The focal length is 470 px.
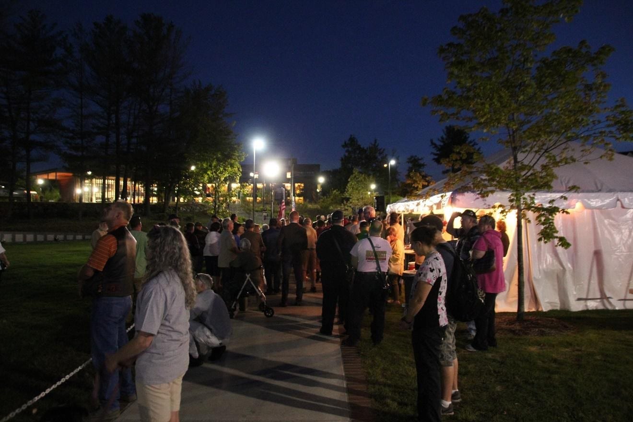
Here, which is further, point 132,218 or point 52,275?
point 52,275

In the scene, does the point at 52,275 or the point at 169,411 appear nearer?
the point at 169,411

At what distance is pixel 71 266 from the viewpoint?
658 inches

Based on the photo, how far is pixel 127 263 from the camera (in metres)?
4.43

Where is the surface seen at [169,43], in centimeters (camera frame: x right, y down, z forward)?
(-1194, -1362, 3853)

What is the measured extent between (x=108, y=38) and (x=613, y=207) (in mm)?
37599

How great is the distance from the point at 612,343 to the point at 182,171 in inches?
1328

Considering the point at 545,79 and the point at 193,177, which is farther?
the point at 193,177

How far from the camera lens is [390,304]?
1076cm

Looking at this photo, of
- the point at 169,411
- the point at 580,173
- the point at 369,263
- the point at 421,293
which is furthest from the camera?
the point at 580,173

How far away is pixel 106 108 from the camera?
38.4 m

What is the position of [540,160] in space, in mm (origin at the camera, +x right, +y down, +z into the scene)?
(4869, -1091, 10320)

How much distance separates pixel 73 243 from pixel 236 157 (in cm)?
1061

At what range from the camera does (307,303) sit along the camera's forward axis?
1088 centimetres

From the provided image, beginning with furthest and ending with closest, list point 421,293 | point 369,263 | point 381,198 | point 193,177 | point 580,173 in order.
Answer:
point 193,177 > point 381,198 > point 580,173 > point 369,263 > point 421,293

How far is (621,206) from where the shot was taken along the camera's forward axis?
988cm

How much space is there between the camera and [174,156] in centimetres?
3691

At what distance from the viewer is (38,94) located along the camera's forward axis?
37.2 metres

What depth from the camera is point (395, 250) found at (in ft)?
33.6

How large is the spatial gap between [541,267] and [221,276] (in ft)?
23.3

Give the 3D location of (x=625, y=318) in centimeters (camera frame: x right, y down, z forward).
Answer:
(601, 208, 922)

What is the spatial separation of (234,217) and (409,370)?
53.8 feet

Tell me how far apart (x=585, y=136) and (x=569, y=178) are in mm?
1731
